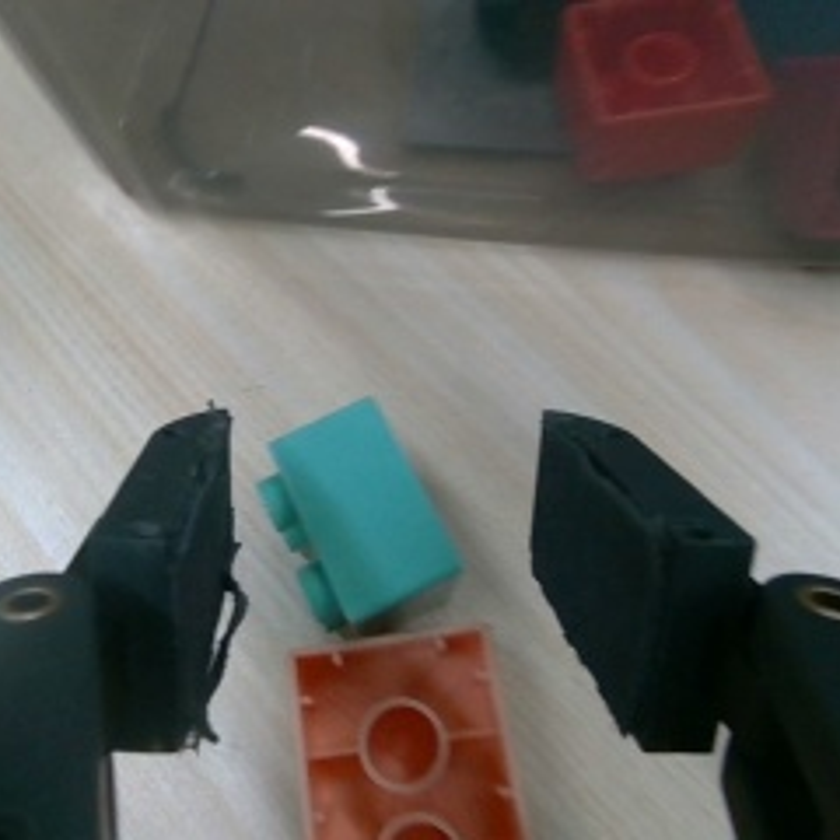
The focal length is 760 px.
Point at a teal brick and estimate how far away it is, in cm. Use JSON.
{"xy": [362, 512], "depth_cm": 11.7}
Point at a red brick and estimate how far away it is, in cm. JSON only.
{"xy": [652, 78], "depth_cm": 15.0}
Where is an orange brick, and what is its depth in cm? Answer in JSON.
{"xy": [400, 747], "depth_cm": 11.5}
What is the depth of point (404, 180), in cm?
17.6
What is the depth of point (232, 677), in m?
0.14
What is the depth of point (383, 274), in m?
0.17
